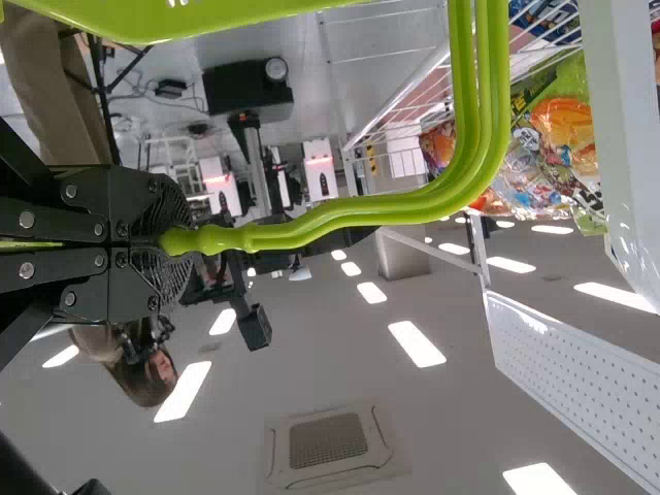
**Question:** Identify the one closer to the camera: the spot at (x=372, y=371) or the spot at (x=548, y=192). Reply in plain English.
**Answer:** Comparing the spot at (x=372, y=371) and the spot at (x=548, y=192), the smaller distance from the camera belongs to the spot at (x=548, y=192).

**Question:** Identify the one closer to the camera: the spot at (x=195, y=132) or the spot at (x=466, y=394). Reply in plain English.
**Answer:** Comparing the spot at (x=195, y=132) and the spot at (x=466, y=394), the smaller distance from the camera belongs to the spot at (x=466, y=394).

**Question:** Identify the one closer to the camera: the spot at (x=505, y=345) or the spot at (x=450, y=434). Reply in plain English.
**Answer:** Comparing the spot at (x=505, y=345) and the spot at (x=450, y=434), the smaller distance from the camera belongs to the spot at (x=505, y=345).

**Question:** If I'm looking through this camera, how far away is the spot at (x=452, y=397) (m)? Reply in plain English.
**Answer:** The picture puts the spot at (x=452, y=397) at a depth of 2.86 meters.

**Question:** Between the spot at (x=548, y=192) and the spot at (x=452, y=397), what's the distance (m)? Reply in plain English.
**Answer:** Going straight from the spot at (x=548, y=192) to the spot at (x=452, y=397) covers 2.65 meters.

**Question:** Kindly provide the distance between the spot at (x=466, y=394) and the spot at (x=505, y=345). Answer in m. Reply in plain English.
**Answer:** Going straight from the spot at (x=466, y=394) to the spot at (x=505, y=345) covers 2.32 meters.

